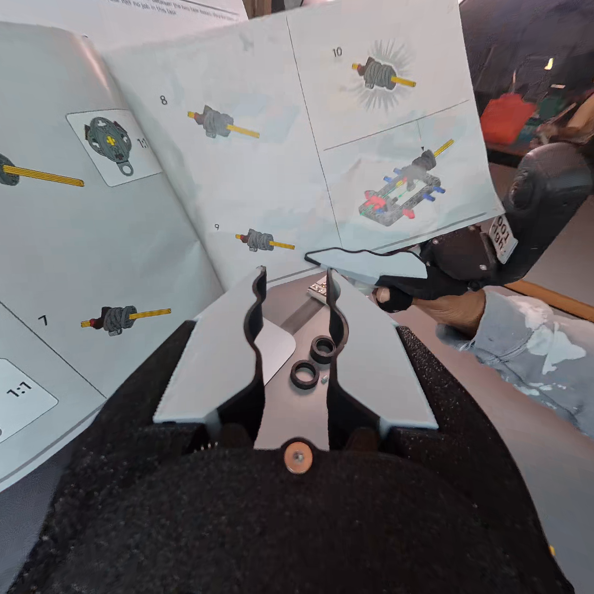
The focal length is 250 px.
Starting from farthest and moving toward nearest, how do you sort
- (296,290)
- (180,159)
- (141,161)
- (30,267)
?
1. (296,290)
2. (180,159)
3. (141,161)
4. (30,267)

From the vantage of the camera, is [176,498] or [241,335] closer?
[176,498]

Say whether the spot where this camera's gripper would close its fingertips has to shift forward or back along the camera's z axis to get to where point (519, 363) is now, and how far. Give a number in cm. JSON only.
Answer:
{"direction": "forward", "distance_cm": 10.7}

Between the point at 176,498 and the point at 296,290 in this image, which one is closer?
the point at 176,498

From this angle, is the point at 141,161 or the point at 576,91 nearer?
the point at 141,161

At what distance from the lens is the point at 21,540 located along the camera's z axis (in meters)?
0.233

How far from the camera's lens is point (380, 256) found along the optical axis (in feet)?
0.694

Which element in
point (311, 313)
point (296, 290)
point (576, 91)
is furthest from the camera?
point (576, 91)

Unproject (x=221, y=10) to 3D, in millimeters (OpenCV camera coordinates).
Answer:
(-68, -259, 225)

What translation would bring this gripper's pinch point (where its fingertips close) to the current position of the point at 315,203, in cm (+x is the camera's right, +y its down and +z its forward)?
(1.6, -6.5, 5.8)

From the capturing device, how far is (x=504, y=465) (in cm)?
5.4

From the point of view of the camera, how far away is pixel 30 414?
0.136 m

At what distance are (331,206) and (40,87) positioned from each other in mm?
185

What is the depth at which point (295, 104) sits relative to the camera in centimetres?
19.1

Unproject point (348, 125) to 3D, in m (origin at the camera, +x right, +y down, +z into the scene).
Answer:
(0.040, -0.135, 0.196)

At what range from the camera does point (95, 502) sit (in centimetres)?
4.8

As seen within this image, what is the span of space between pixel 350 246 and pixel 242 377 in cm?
17.4

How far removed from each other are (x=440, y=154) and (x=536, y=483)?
40.0cm

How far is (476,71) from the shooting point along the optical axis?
12.164ft

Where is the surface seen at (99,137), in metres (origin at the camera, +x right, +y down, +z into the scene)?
(-0.119, -0.096, 0.150)

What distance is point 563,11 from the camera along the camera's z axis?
3131mm

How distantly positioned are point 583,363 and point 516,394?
183 millimetres

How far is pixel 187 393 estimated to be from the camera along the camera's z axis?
6.8cm

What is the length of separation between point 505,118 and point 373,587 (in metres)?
2.964

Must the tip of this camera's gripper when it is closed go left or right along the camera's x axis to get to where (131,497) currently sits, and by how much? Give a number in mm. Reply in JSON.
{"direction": "left", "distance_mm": 31}

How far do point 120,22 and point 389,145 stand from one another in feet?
0.678

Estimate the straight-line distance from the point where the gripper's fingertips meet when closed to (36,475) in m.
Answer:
0.366
